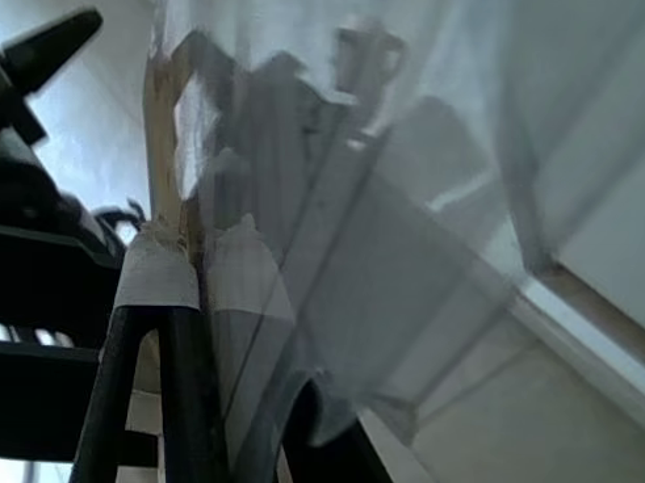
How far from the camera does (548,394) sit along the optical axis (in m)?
1.53

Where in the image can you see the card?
(335, 138)

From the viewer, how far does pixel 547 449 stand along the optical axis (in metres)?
1.47

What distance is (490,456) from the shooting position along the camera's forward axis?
1.49 m

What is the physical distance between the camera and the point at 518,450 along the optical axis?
4.873 ft

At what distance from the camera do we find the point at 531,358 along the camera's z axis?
1.58 meters
